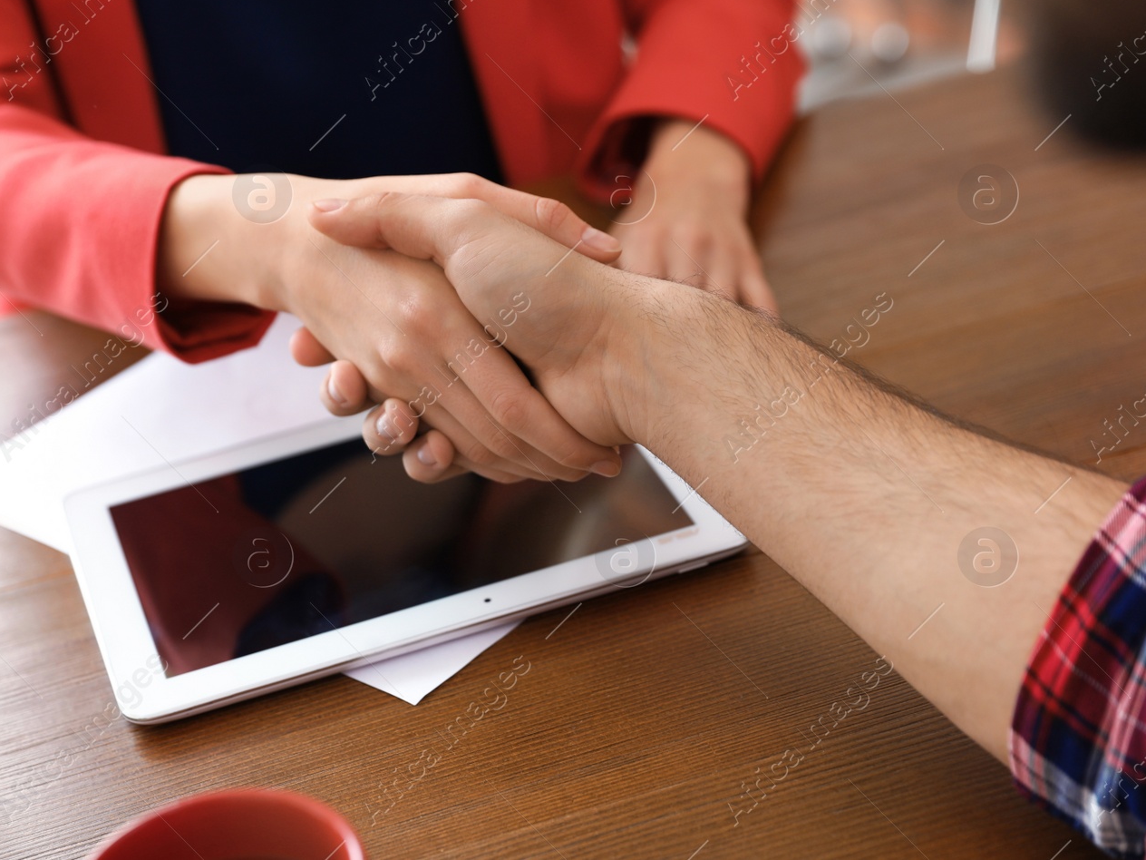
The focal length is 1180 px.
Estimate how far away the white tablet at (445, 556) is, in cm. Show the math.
Edges: (90, 621), (655, 458)
Real span: about 33.4 cm
Span in the image = sqrt((655 - 90)^2 + (621 - 458)^2) = 588 px
Distance from the camera = focal length * real span / span in the image = 1180 * 33.4 / 588 = 67.0 cm
